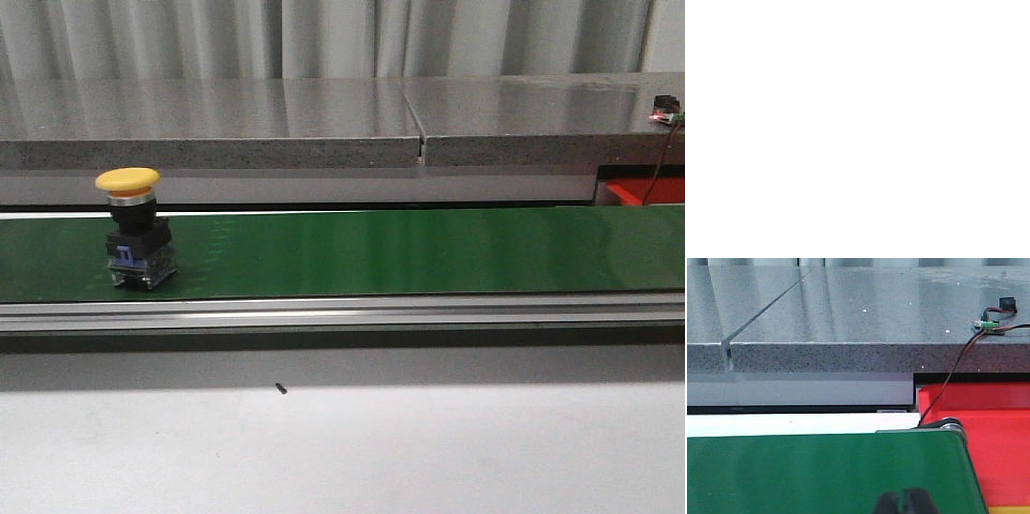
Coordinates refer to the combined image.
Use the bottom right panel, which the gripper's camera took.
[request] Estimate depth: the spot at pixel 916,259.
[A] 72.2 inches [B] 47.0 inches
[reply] B
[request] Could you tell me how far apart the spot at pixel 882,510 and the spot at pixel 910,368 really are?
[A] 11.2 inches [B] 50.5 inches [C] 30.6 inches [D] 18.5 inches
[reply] D
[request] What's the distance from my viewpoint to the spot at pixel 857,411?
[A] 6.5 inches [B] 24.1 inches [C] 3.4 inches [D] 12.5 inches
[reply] B
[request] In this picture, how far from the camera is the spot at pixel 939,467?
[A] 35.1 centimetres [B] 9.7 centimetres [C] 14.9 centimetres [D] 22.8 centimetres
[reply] A
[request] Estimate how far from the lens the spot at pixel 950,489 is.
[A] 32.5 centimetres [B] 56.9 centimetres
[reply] A
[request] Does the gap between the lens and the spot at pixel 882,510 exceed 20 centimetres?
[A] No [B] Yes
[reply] A
